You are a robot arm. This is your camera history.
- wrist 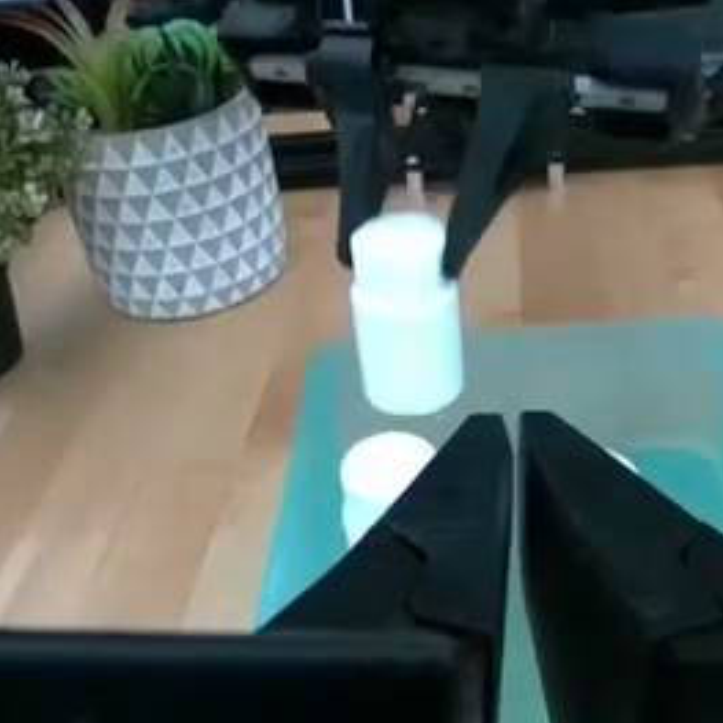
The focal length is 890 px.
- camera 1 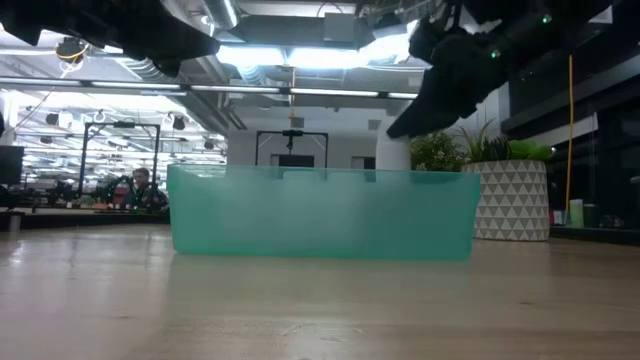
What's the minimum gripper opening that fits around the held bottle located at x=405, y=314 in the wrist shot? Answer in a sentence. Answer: The breadth of the held bottle located at x=405, y=314 in the wrist shot is about 1.7 in.
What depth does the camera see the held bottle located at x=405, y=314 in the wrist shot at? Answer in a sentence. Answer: The range from the camera to the held bottle located at x=405, y=314 in the wrist shot is 13.0 in.
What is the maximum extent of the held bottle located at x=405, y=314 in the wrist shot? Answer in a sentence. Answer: Measured along its longest side, the held bottle located at x=405, y=314 in the wrist shot is about 3.2 in.
